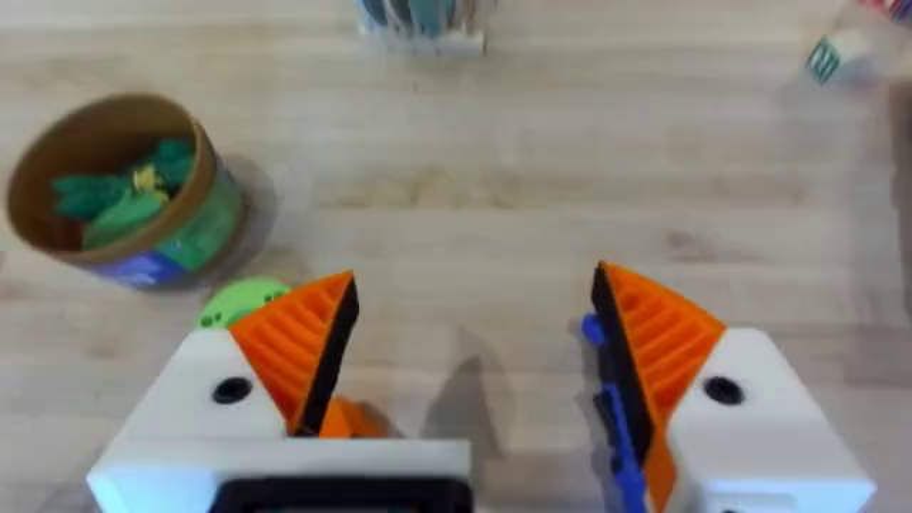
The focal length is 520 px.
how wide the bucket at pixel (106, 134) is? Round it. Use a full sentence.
The width of the bucket at pixel (106, 134) is 14 cm.
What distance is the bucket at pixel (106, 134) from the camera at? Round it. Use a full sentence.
The depth of the bucket at pixel (106, 134) is 41 cm.
